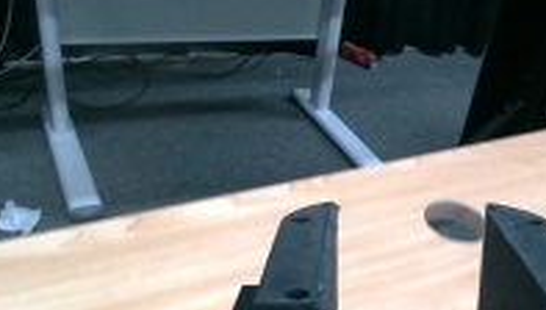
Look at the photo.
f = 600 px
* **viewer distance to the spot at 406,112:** 204 cm
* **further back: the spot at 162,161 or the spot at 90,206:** the spot at 162,161
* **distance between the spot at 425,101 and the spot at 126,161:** 108 cm
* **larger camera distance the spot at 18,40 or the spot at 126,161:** the spot at 18,40
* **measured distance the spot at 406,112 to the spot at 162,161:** 87 cm
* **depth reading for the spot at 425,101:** 213 cm
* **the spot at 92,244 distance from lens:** 38 cm
